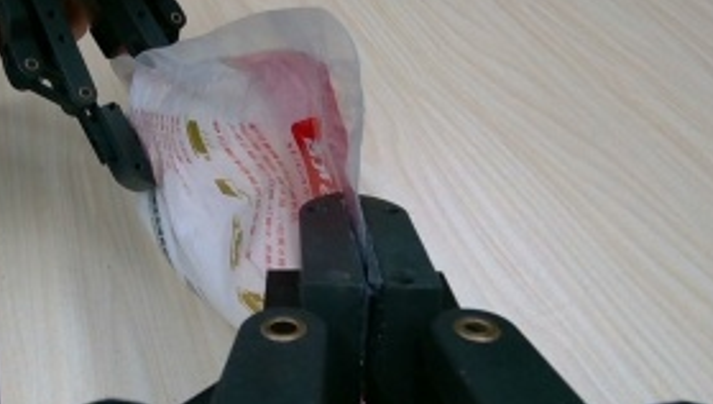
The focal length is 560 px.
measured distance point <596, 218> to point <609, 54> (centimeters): 14.9
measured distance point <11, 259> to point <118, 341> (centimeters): 9.2
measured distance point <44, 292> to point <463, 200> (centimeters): 24.7
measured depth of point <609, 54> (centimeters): 41.7
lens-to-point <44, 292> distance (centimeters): 29.5
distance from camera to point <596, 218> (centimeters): 33.1
